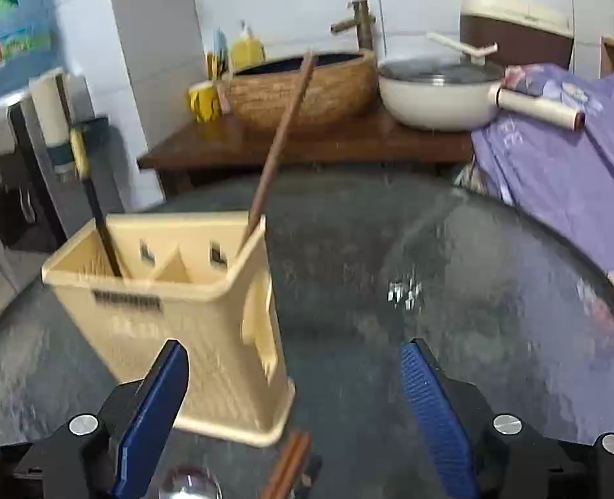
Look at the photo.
Of point column 605, row 415 and point column 2, row 245, is the latter farther from the camera? Answer yes or no.
Yes.
For this photo, is point column 244, row 15 or point column 422, row 447 closer to the camera? Tell me briefly.
Looks like point column 422, row 447.
What's the depth to point column 216, row 476? Tell me briefly.
Approximately 255 mm.
